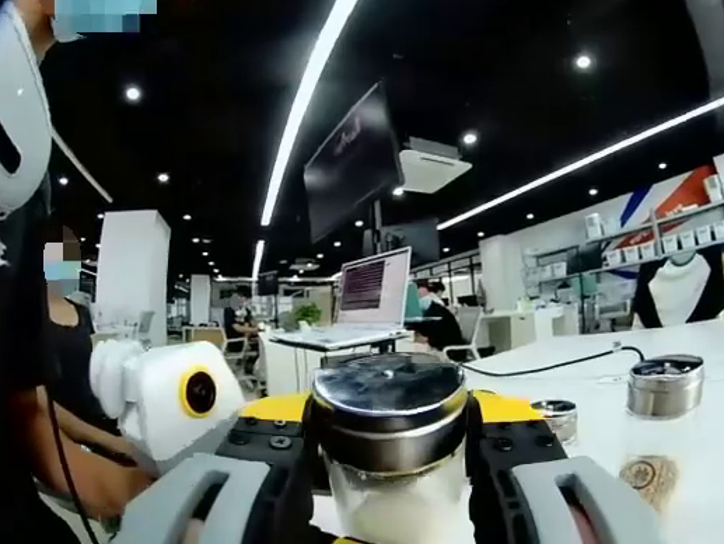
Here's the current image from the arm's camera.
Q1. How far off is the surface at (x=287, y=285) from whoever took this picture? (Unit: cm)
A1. It's roughly 586.9cm from the lens.

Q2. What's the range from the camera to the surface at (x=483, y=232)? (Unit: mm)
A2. I'd say 5630mm.

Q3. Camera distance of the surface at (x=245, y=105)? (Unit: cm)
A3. I'd say 248.3cm.

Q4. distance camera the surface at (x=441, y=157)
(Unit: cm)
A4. Maybe 298.0cm.

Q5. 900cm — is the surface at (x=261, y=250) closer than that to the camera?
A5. yes

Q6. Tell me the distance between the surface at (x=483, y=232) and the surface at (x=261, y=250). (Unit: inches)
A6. 182.2in

